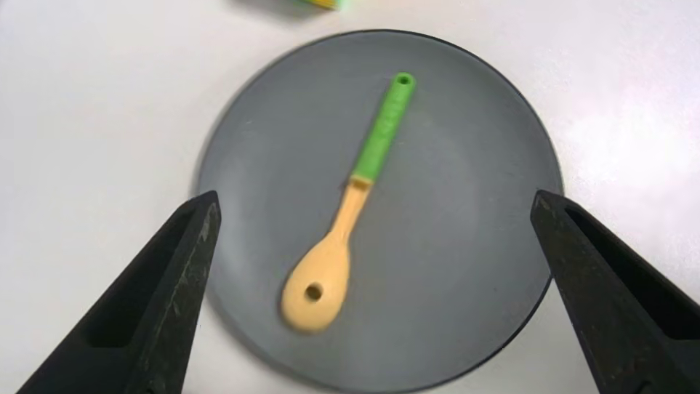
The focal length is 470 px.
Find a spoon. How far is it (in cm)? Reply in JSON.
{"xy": [318, 280], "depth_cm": 28.3}
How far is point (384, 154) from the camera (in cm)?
30.5
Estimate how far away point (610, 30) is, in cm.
30.7
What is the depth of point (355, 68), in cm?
31.7
